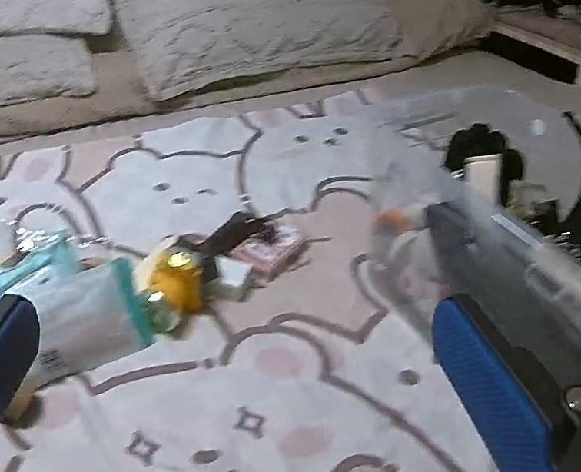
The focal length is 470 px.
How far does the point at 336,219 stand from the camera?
0.66 meters

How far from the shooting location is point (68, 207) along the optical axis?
623 millimetres

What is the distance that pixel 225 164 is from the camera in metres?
0.75

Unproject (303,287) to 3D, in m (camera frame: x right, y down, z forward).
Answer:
(0.015, 0.060, 0.553)

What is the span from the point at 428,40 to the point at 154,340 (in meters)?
1.04

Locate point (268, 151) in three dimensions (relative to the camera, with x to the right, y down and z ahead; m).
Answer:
(-0.036, -0.141, 0.786)

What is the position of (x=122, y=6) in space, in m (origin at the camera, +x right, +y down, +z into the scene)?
(-0.392, -0.537, 0.970)

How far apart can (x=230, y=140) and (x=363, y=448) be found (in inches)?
22.46

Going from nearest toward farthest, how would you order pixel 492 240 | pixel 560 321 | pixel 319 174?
1. pixel 560 321
2. pixel 492 240
3. pixel 319 174

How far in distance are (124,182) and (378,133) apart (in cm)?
42.1

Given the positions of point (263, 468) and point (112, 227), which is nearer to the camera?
point (263, 468)

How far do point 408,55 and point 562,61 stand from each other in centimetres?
48.8

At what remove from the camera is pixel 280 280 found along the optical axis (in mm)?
559

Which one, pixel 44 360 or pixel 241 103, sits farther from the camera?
pixel 241 103

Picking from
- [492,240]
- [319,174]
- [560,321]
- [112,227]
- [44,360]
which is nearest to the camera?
[560,321]

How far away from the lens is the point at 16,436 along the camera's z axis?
1.149ft

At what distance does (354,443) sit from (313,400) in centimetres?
5.8

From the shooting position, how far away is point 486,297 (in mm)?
383

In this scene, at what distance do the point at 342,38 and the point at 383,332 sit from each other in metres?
0.78

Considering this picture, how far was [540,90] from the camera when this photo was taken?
1.05m

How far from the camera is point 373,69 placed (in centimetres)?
107.8

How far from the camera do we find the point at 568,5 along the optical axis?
1.11 meters

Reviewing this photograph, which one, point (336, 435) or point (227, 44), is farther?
point (227, 44)
